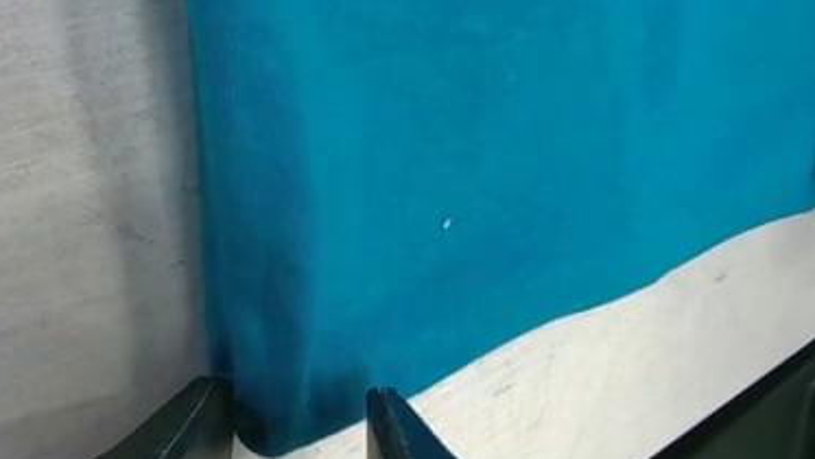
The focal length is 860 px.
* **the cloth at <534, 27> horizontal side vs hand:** right
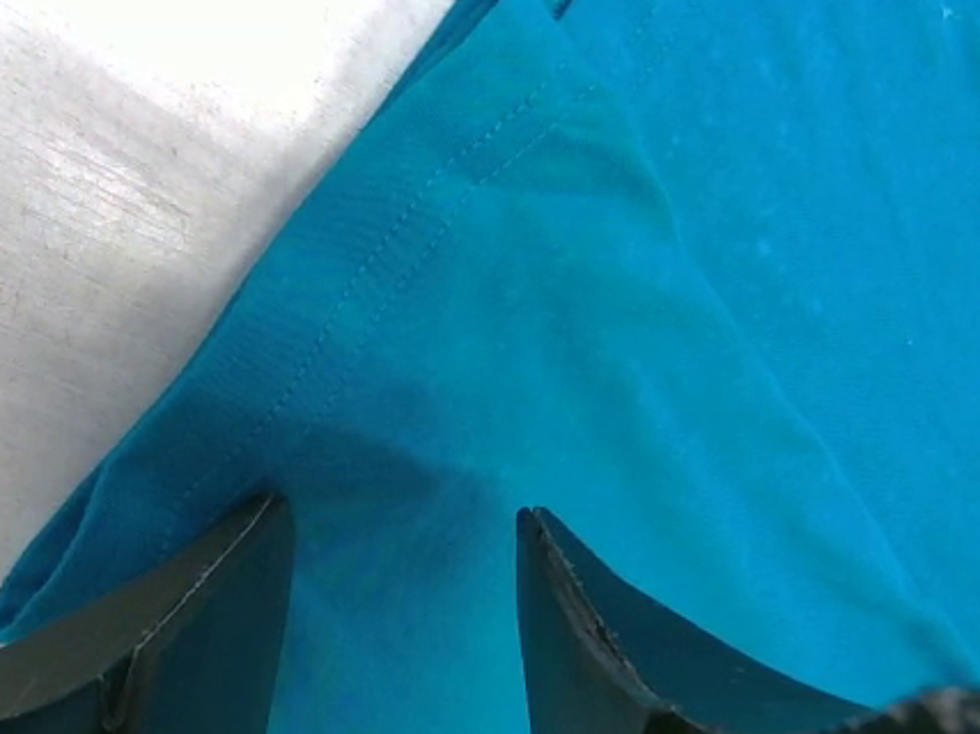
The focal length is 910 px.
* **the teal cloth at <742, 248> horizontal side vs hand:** right
